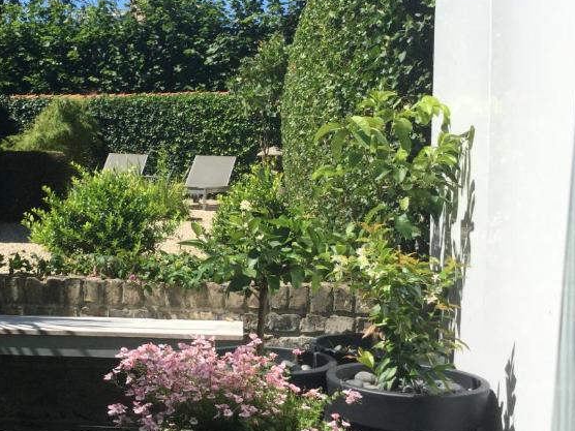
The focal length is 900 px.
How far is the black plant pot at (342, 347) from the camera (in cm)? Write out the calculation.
Edge pixels: (312, 348), (373, 341)
Actual size ≈ 27.3 cm
Apparent size = √((373 − 312)² + (348 − 341)²) = 61 px
Distance = focal length × actual size / apparent size = 900 × 27.3 / 61 = 402.8 cm
